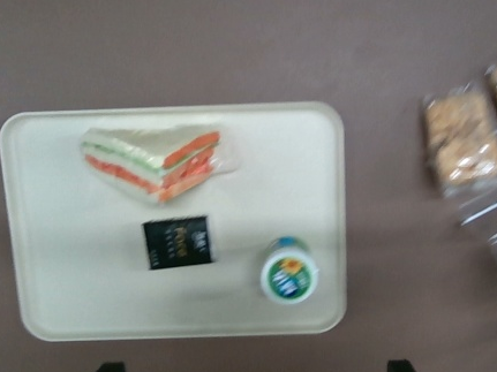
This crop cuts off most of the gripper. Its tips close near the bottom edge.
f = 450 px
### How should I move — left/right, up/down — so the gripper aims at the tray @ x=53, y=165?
256 millimetres to the left; 62 millimetres up

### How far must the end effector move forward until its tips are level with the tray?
roughly 350 millimetres

